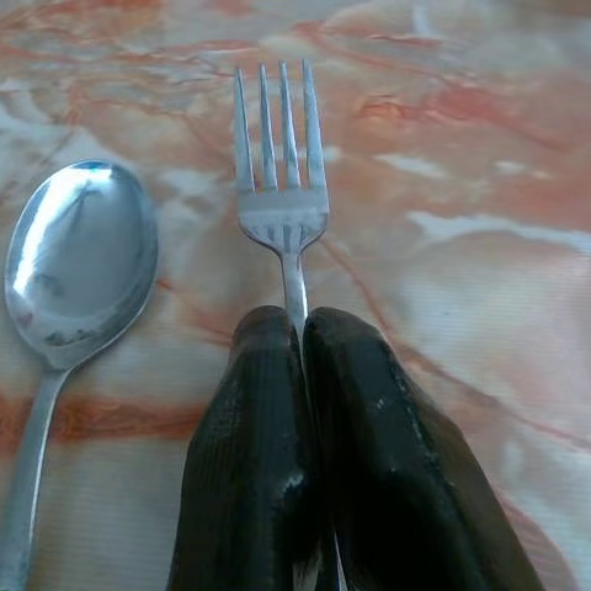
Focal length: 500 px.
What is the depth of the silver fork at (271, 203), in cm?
14.4
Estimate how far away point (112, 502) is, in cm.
10.6
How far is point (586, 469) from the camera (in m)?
0.106
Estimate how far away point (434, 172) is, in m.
0.168
